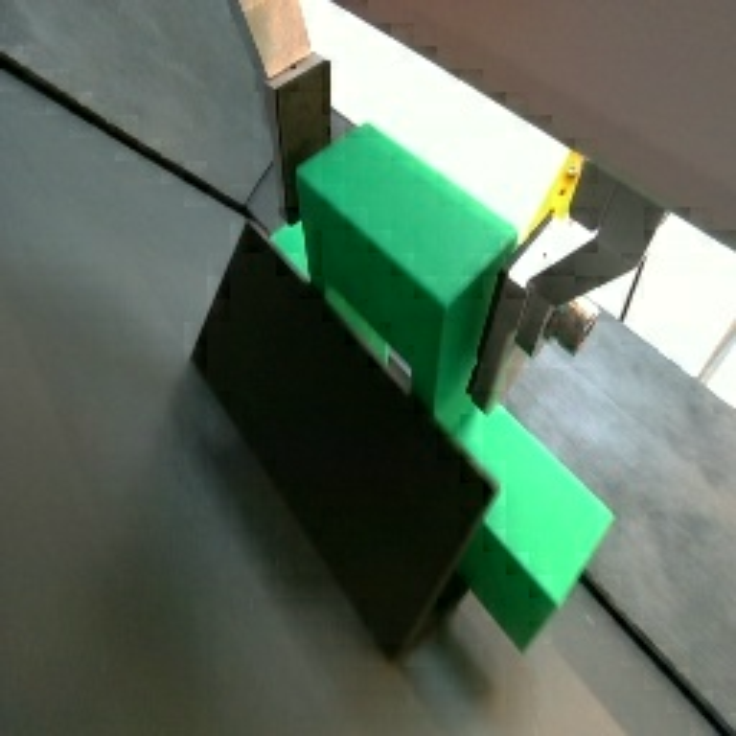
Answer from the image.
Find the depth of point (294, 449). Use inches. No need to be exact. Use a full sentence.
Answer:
Point (294, 449) is at a depth of 6 in.
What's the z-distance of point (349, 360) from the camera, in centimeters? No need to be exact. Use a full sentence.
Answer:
From the lens, point (349, 360) is about 14 cm away.
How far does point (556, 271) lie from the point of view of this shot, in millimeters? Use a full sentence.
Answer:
Point (556, 271) has a depth from the camera of 95 mm.
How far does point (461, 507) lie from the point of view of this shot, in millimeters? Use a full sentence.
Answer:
Relative to the camera, point (461, 507) sits at a depth of 122 mm.
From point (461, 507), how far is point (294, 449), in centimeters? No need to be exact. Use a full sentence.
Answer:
Measured point to point, point (461, 507) and point (294, 449) are 6 cm apart.
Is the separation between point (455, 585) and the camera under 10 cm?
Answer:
No
